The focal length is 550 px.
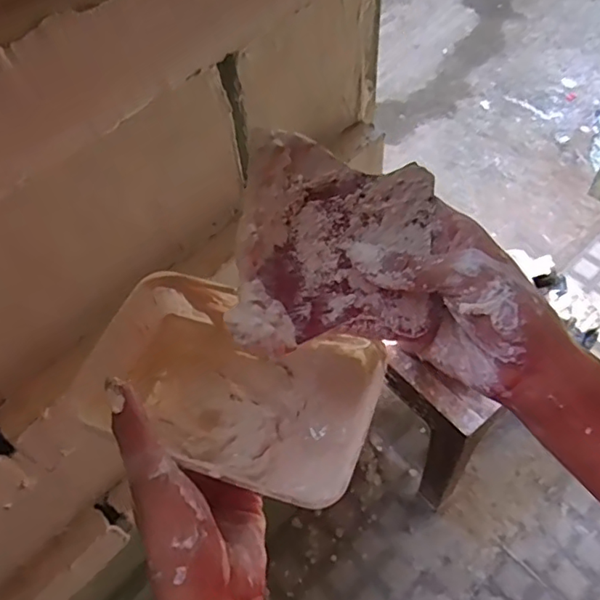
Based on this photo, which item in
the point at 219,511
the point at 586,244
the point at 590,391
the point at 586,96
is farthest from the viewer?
the point at 586,96

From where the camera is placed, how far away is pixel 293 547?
1437 mm

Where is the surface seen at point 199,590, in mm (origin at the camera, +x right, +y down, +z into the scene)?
(-48, 138, 258)

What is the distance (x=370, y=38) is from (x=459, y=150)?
5.881 ft

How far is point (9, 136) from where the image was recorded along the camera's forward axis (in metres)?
0.325

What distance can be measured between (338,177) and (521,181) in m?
2.030

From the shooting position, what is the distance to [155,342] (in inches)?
14.74

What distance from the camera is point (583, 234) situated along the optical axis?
6.469 ft

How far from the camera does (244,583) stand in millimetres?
278

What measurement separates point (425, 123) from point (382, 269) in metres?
2.225

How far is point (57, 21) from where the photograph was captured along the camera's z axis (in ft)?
1.020

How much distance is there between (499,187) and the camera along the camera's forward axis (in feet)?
6.921

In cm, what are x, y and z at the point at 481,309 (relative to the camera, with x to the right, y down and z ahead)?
(9.0, 0.5, 27.1)

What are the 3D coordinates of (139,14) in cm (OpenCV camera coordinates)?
(-10.2, -18.1, 34.4)

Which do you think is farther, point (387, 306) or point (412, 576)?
point (412, 576)

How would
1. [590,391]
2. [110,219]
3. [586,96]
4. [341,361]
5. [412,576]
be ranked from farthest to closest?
[586,96] → [412,576] → [110,219] → [341,361] → [590,391]

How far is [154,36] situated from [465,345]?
11.02 inches

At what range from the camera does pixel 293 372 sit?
14.28 inches

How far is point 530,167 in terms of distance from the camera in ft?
7.164

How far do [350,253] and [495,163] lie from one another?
2.074 m

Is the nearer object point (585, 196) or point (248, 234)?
point (248, 234)

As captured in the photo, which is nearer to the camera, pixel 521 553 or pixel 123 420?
pixel 123 420

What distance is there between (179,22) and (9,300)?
25.3cm
